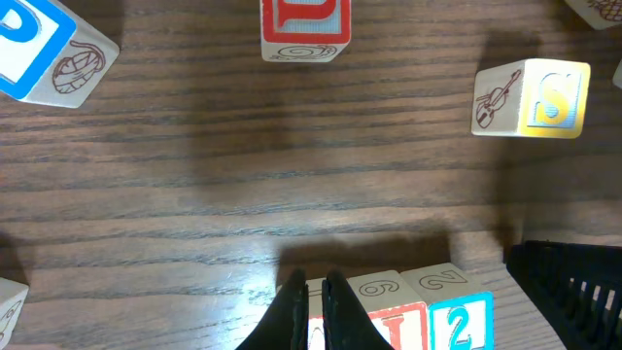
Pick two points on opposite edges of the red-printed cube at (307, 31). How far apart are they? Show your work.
True size: about 3.1 cm
Opposite edges: (260, 31), (351, 31)
Size in pixels = 351 - 260 = 91 px
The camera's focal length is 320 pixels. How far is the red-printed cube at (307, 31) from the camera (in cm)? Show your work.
Depth = focal length * true size / size in pixels = 320 * 3.1 / 91 = 10.9 cm
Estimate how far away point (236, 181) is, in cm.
13.7
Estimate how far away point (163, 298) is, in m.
0.139
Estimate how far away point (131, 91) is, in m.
0.125
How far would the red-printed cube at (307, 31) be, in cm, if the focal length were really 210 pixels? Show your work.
Depth = focal length * true size / size in pixels = 210 * 3.1 / 91 = 7.2 cm
